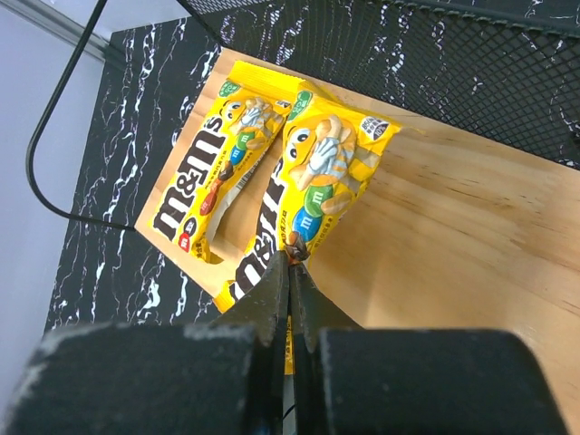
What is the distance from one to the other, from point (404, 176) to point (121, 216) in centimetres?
47.5

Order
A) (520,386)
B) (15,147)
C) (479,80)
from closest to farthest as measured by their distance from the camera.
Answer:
(520,386), (479,80), (15,147)

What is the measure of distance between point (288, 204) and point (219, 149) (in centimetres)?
9.7

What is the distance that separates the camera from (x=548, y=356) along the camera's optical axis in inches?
5.64

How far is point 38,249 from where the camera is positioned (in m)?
0.617

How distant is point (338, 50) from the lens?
40.2 centimetres

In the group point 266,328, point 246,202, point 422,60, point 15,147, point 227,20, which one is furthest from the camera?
point 15,147

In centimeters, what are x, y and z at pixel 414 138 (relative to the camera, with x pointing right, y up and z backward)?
(6.3, 4.3, -18.3)

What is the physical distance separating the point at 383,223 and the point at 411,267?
0.026 meters

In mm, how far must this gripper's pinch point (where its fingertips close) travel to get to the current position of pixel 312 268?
51

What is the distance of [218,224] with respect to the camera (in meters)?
0.218

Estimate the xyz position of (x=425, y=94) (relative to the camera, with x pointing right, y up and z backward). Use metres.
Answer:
(0.130, 0.125, -0.349)

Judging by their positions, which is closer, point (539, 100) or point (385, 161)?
point (385, 161)

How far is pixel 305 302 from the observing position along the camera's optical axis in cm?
9.4

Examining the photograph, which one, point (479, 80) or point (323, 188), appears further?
point (479, 80)

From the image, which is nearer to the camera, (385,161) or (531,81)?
(385,161)

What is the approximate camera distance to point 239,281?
0.164 meters

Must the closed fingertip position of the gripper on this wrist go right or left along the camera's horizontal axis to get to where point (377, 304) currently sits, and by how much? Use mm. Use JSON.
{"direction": "right", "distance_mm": 44}

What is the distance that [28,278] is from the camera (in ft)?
2.001

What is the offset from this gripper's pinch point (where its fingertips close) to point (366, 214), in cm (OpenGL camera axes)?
(4.1, 2.3, -4.0)

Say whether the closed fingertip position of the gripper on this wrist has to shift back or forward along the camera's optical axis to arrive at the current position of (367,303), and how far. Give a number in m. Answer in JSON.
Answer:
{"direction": "forward", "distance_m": 0.032}

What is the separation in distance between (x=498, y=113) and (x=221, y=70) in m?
0.245

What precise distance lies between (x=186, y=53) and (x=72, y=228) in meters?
0.343

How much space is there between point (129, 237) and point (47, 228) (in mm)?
223

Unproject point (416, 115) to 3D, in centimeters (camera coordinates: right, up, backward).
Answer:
(6.4, 5.5, -18.5)

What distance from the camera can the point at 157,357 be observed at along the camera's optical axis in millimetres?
32

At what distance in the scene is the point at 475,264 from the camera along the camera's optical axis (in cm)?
16.2
